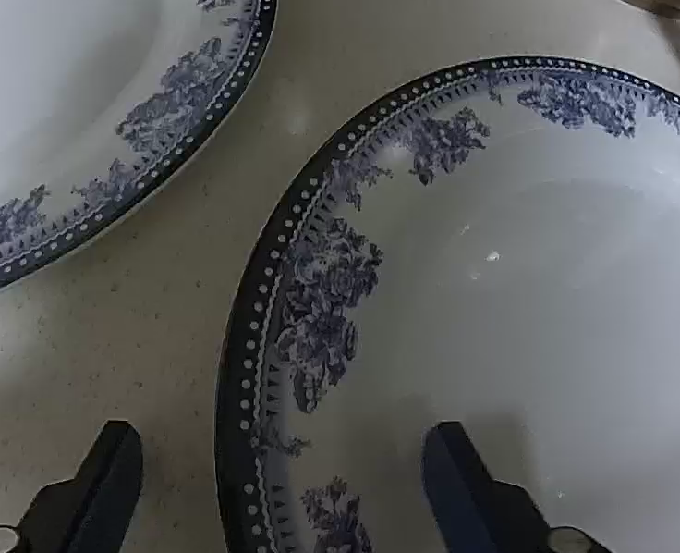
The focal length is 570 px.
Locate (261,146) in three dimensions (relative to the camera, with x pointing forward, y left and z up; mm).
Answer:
(148, 21, 35)

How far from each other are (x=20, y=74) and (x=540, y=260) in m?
0.165

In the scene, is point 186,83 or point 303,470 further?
point 186,83

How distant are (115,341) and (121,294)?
0.46 inches

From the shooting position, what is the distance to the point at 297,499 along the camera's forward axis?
10.4cm

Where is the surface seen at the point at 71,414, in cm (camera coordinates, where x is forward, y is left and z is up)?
(11.5, 6.0, -3.1)

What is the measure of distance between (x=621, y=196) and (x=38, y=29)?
195 millimetres

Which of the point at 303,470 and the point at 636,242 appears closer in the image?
the point at 303,470

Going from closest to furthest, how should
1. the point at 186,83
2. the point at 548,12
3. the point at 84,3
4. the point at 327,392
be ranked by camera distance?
the point at 327,392
the point at 186,83
the point at 84,3
the point at 548,12

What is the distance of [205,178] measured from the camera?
14.2 centimetres

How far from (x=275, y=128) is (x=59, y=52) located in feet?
0.258

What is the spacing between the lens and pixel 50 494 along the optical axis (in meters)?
0.080

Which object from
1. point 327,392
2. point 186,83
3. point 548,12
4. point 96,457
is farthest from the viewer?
point 548,12

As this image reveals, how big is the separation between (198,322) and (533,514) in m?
0.083

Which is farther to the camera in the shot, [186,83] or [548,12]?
[548,12]

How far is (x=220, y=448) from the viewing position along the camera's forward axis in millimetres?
104

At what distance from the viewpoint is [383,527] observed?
0.107 metres

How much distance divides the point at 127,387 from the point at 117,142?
2.48 inches

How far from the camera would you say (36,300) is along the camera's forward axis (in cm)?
12.4

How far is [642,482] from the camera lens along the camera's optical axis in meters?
0.121

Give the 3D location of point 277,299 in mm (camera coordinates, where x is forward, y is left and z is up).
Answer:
(118, 13, -5)

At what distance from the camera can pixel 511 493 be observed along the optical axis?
87 millimetres

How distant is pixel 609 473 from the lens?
12.1 cm
